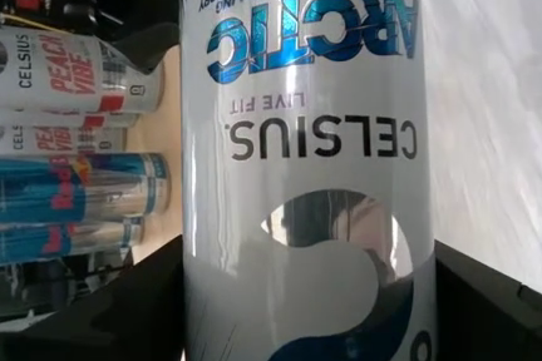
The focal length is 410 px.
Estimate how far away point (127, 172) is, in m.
0.304
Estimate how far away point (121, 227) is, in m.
0.370
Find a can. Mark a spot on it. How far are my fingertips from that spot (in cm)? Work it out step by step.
Where the fingertips would meet: at (292, 251), depth ≈ 11.0 cm
Can: at (77, 188), depth ≈ 28.1 cm
Forward = object depth - fingertip depth = 28.1 - 11.0 = 17.1 cm
Right of the fingertips ≈ -13.3 cm
Down from the fingertips ≈ -1.3 cm
Straight-line distance = sqrt(forward^2 + right^2 + down^2) = sqrt(17.1^2 + (-13.3)^2 + (-1.3)^2) = 21.7 cm
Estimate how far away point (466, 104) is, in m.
0.268
